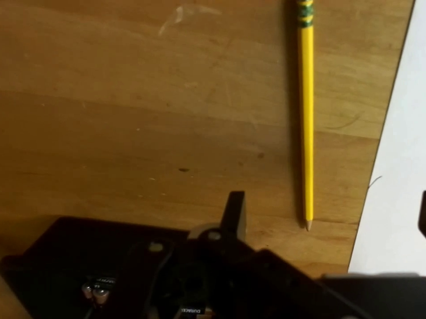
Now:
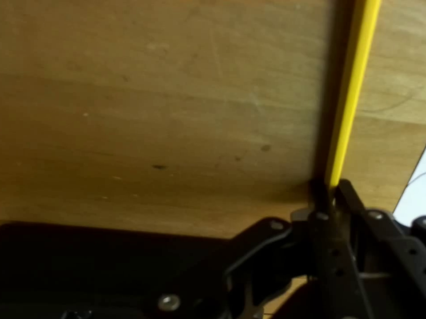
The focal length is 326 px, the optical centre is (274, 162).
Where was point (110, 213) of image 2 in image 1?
[143, 209]
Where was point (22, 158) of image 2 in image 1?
[87, 162]
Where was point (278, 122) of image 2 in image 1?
[268, 135]
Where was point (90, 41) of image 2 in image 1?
[150, 81]
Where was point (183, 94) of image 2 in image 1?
[205, 116]
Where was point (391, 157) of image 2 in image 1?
[352, 163]
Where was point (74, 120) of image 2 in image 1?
[129, 133]
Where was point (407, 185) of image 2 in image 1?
[368, 186]
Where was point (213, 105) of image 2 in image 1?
[224, 123]
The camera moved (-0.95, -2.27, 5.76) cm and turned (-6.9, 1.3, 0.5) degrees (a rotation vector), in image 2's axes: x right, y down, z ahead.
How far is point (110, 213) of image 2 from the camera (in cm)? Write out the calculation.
Same point in image 1: (143, 209)
Lens distortion: small
With the camera's turn undone = (143, 209) rotated by (6.9, -1.3, -0.5) degrees = (136, 171)
Parallax in y = 171 - 213 = -42 px
Pixels from centre = 171 - 162 = 9 px
Depth = (focal length * move down - pixels from centre * move ahead) / parallax = (326 * (-2.27) - 9 * 5.76) / (-42) = (-740.02 - 51.84) / (-42) = -791.86 / (-42) = 18.9 cm
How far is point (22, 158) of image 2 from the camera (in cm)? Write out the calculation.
Same point in image 1: (87, 162)
Lens distortion: small
With the camera's turn undone = (87, 162) rotated by (6.9, -1.3, -0.5) degrees = (76, 124)
Parallax in x = 76 - 22 = 54 px
Pixels from centre = 76 - 274 = -198 px
Depth = (focal length * move right - pixels from centre * move ahead) / parallax = (326 * (-0.95) - (-198) * 5.76) / 54 = (-309.7 - (-1140.48)) / 54 = 830.78 / 54 = 15.4 cm
